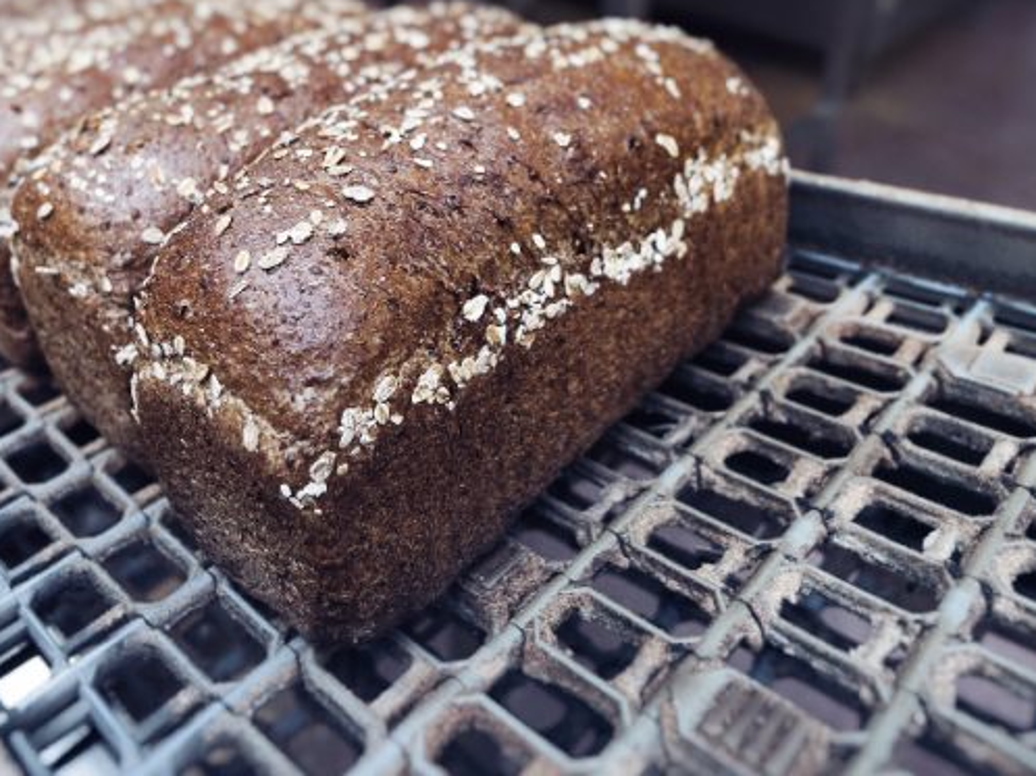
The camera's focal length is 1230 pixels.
[request] Depth reading at the dark rye bread loaf at pixel [446, 304]? Tell me briefly.
[reply] 35.1 cm or so.
[request] Which of these is closer to the viewer: the surface at [394, 492] or the surface at [115, 184]? Tell me briefly.
[reply] The surface at [394, 492] is the nearer one.
[request] Length of the straight line joining the surface at [394, 492] and the dark rye bread loaf at pixel [446, 304]? Tell me briefly.
[reply] It comes to 5.5 cm.
